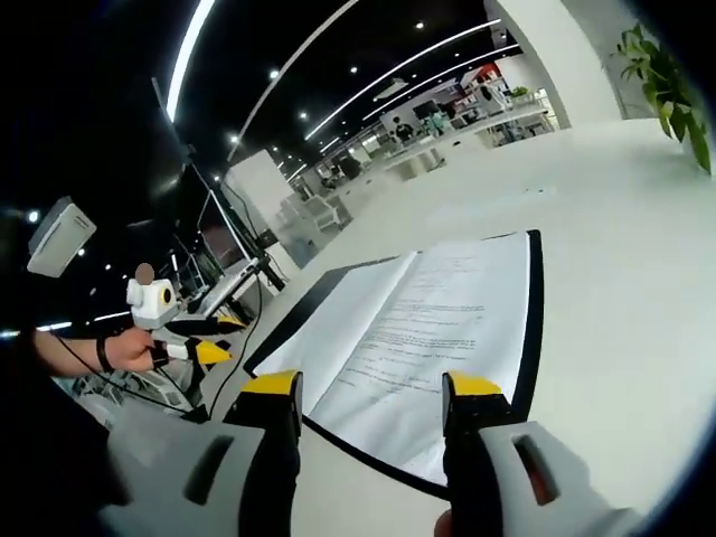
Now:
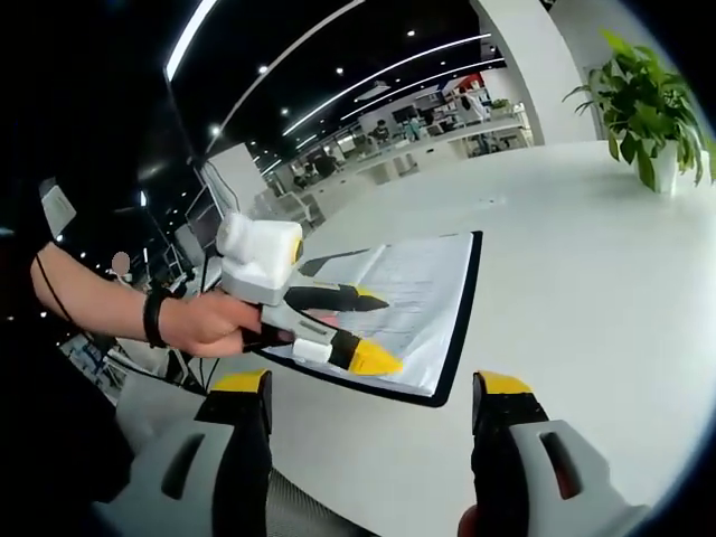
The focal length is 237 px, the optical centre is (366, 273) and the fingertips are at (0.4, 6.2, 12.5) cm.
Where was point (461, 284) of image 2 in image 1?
[525, 294]
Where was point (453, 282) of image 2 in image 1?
[515, 292]
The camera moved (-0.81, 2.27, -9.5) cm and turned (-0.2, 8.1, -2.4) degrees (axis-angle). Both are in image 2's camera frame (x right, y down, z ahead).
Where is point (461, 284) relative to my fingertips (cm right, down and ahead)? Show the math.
Match in image 1: (525, 294)
Lens distortion: too large to triangulate
Depth by eye: about 29.5 cm
Right of the camera: about 12.5 cm
Down from the camera: about 1.5 cm
From the fingertips = (right, down, depth) - fingertips = (12.5, 1.5, 29.5) - (0.4, 6.2, 12.5) = (12.1, -4.7, 17.0) cm
Between the fingers? no
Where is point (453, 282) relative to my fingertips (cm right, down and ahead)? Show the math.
Match in image 1: (515, 292)
Lens distortion: too large to triangulate
Depth by eye: about 30.6 cm
Right of the camera: about 11.8 cm
Down from the camera: about 1.2 cm
From the fingertips = (right, down, depth) - fingertips = (11.8, 1.2, 30.6) - (0.4, 6.2, 12.5) = (11.4, -5.0, 18.1) cm
Between the fingers? no
